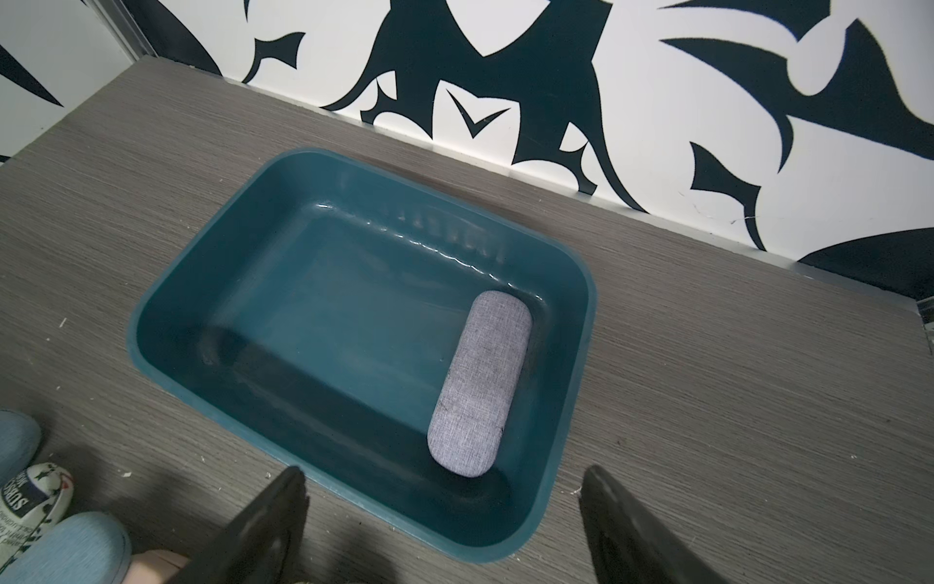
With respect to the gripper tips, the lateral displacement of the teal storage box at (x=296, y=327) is 6 in left.
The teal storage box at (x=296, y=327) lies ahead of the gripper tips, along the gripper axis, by 9 in.
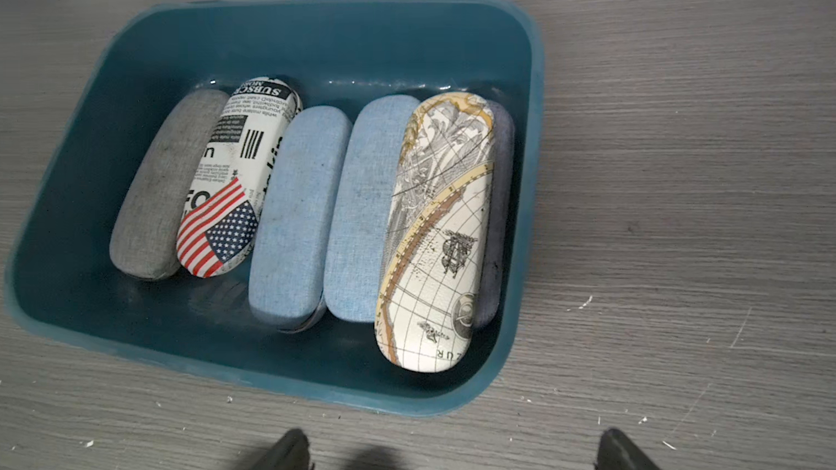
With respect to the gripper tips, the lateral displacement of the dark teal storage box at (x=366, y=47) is 3 in left.
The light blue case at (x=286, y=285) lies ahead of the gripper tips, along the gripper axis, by 6 in.
